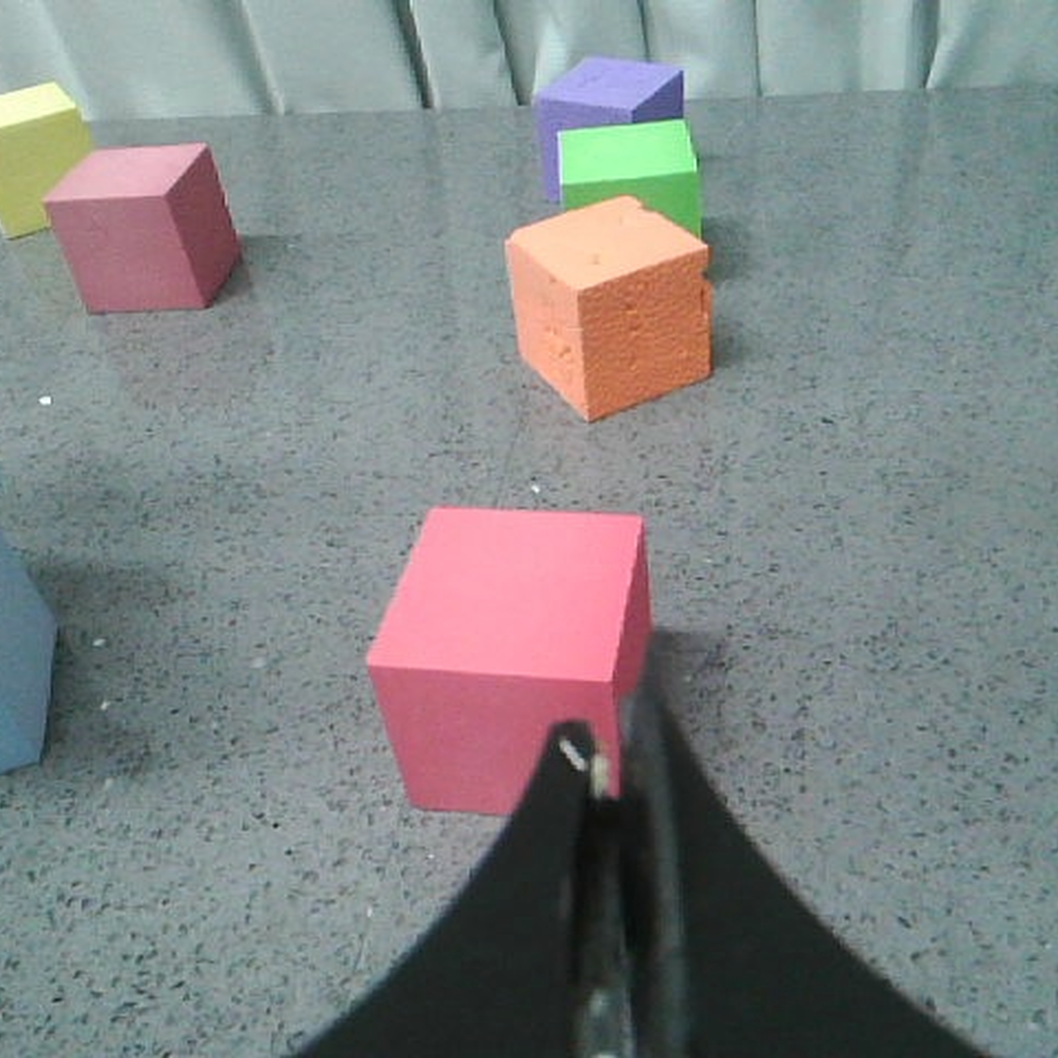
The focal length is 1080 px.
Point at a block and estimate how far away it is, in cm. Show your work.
Location: (516, 627)
Opposite edges: (502, 813), (514, 511)
Size in the image = √((514 - 502)² + (813 - 511)²) = 302 px
True size ≈ 8.2 cm
Distance from the camera = focal length × true size / size in the image = 1080 × 8.2 / 302 = 29.3 cm
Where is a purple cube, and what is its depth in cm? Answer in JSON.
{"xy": [605, 89], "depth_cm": 56.6}
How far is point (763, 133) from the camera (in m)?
0.661
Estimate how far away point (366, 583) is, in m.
0.377
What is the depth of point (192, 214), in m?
0.529
